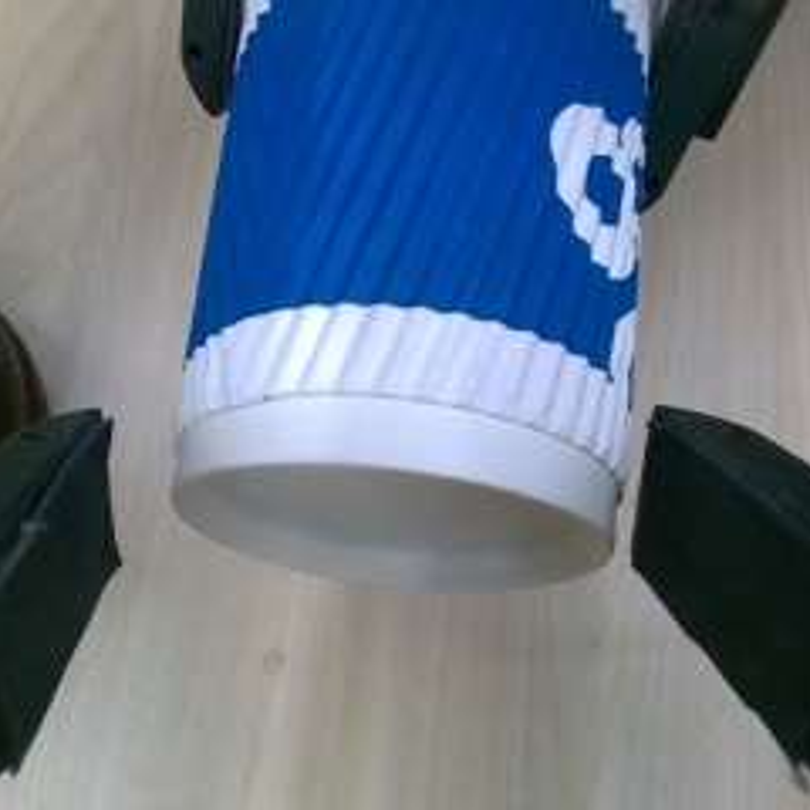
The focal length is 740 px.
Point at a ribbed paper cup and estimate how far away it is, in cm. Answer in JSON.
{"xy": [406, 403], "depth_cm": 7.4}
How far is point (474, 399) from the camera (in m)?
0.074
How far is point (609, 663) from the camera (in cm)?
18.8
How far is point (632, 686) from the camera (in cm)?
18.6
